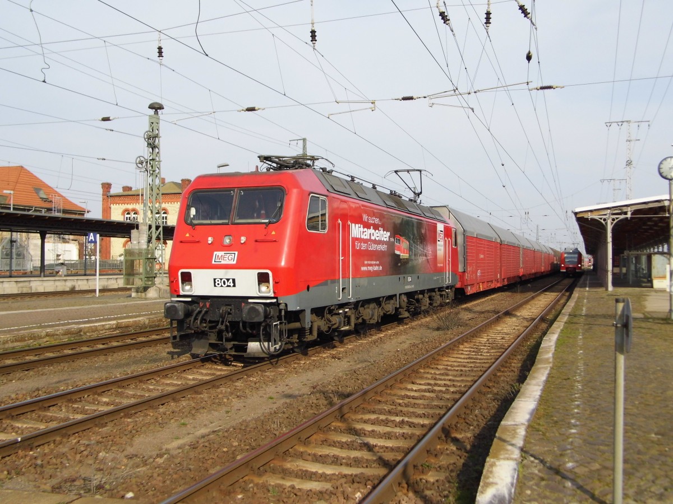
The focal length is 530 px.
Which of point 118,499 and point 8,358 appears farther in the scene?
point 8,358

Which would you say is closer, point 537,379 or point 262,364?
point 537,379

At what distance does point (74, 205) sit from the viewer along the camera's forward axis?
54.6 meters

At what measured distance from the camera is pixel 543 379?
299 inches

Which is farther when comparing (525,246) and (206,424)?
(525,246)

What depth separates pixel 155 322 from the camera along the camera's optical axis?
51.8ft

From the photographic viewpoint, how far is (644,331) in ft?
40.7

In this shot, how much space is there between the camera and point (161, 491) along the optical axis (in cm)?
460

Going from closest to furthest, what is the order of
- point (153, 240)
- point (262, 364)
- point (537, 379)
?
point (537, 379) < point (262, 364) < point (153, 240)

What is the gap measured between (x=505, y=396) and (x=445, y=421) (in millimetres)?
1904

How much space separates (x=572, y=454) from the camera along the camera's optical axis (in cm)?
478

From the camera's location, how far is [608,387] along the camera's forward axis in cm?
710

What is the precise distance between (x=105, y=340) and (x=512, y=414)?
9677mm

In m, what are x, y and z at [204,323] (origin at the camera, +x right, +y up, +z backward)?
(-2.26, -1.22, -9.15)

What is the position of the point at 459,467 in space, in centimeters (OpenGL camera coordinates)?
(115, -204, -503)

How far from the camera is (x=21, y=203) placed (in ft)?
160

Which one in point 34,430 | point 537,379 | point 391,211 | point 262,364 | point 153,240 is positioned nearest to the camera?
point 34,430

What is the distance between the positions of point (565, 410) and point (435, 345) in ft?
19.1

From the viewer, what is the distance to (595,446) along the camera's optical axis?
4949mm

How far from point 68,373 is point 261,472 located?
20.1ft

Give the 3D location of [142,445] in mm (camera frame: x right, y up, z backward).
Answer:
(-2119, -2112, -5824)

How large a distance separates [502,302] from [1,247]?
3375 cm

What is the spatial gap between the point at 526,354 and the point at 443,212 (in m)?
11.0
